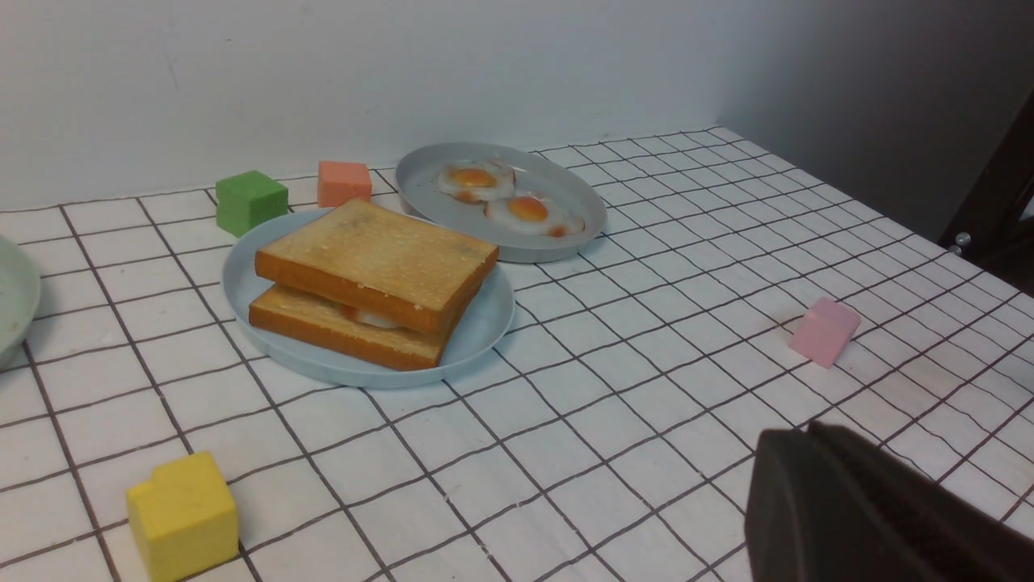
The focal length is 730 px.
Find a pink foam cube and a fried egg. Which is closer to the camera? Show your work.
Pink foam cube: pixel (827, 328), depth: about 54.4 cm
Fried egg: pixel (475, 183), depth: about 66.3 cm
Compare the depths: 54.4 < 66.3
Closer: pink foam cube
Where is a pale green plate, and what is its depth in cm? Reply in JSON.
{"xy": [19, 276], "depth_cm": 41.5}
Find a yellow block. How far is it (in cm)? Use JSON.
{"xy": [181, 503], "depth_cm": 29.5}
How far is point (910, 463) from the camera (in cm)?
48.5
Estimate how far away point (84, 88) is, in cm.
48.0
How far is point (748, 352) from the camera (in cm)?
55.4
